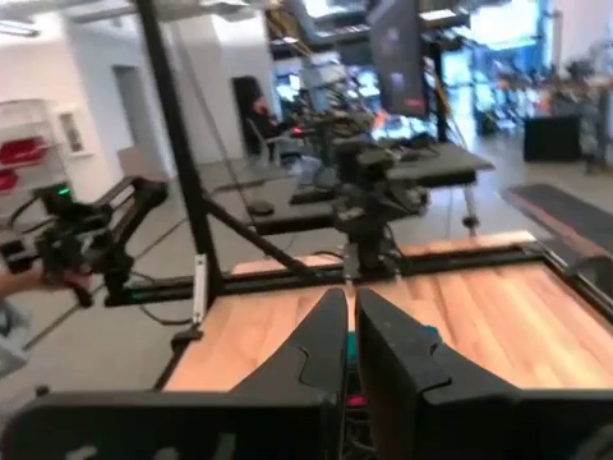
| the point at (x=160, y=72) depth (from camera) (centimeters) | 78.9 |
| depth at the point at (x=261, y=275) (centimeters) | 100.6 |
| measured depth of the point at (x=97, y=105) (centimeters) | 551.2 |
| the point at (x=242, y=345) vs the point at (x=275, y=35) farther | point at (x=275, y=35) |
